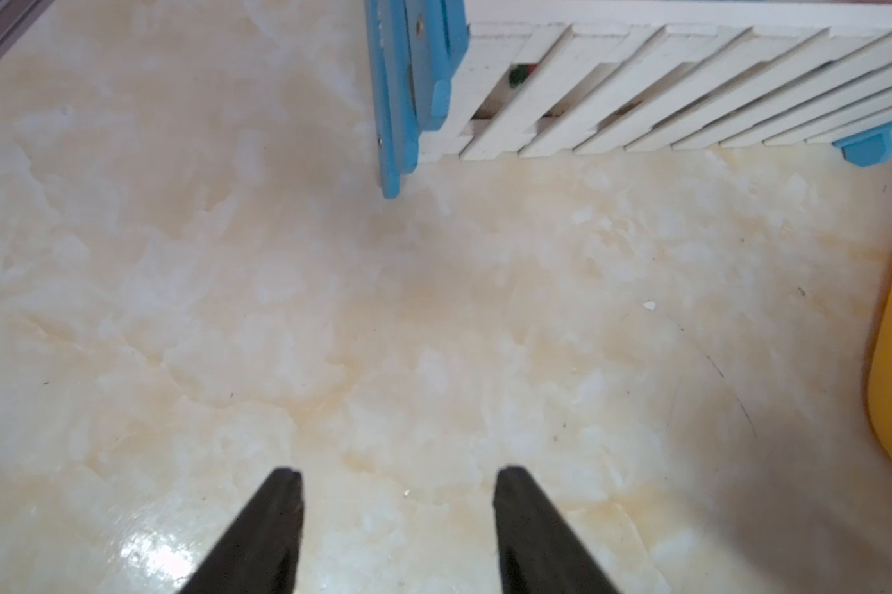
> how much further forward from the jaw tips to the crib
96 millimeters
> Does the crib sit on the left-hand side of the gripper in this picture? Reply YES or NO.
NO
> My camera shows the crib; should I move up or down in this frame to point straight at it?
Up
